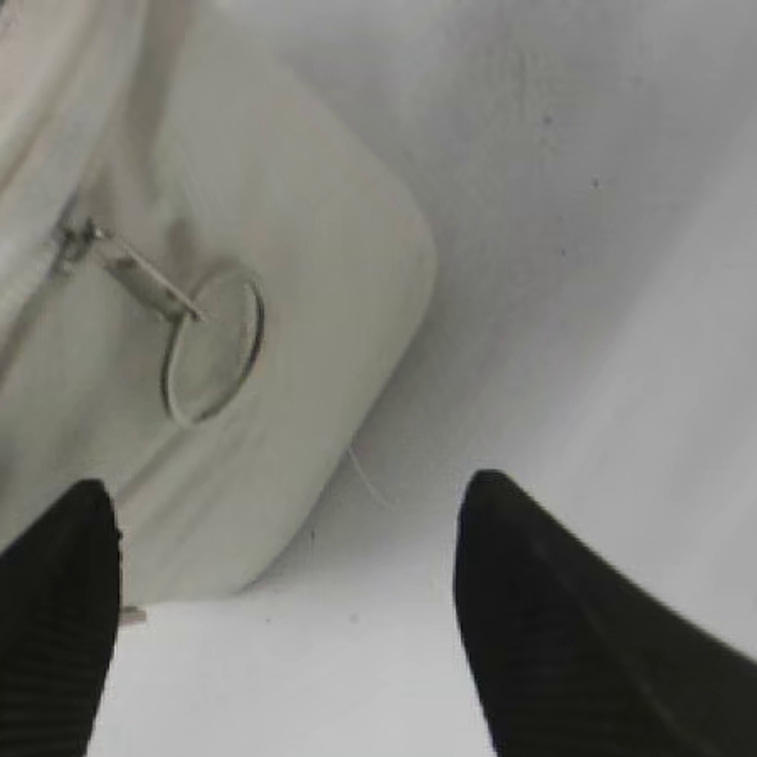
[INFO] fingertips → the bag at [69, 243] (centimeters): 5.4
